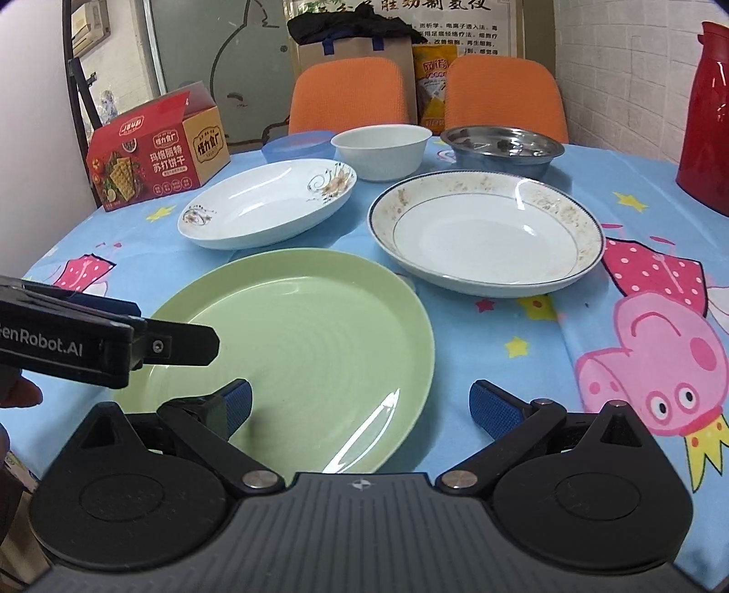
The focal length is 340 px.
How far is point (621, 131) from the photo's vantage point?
2.096ft

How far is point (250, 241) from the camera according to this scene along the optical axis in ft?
0.807

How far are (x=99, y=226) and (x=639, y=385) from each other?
664 millimetres

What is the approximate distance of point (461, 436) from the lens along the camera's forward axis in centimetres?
13.6

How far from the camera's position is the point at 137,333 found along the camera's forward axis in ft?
0.338

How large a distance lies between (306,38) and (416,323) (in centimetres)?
125.7

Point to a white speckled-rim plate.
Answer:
(488, 233)

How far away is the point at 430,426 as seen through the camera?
5.60 inches

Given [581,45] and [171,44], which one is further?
[171,44]

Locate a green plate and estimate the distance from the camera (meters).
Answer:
[310,347], 0.185 meters

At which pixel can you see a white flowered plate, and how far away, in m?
(269, 205), 0.346 m

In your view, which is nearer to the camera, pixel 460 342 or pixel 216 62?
pixel 460 342

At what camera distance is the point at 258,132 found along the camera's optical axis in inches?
56.83

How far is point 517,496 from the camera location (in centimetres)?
4.8

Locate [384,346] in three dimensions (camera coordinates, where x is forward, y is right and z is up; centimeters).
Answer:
(17.6, 1.1, -2.5)

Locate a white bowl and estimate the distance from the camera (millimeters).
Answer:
[383, 151], 318 millimeters

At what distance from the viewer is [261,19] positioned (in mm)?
1069

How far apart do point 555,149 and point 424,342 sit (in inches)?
11.76

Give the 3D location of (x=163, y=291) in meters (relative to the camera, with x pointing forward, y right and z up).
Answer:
(0.248, -0.165, 0.006)

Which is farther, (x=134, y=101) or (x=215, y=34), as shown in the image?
(x=134, y=101)

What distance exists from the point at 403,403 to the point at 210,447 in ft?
0.312

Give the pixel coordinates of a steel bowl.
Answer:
(504, 148)
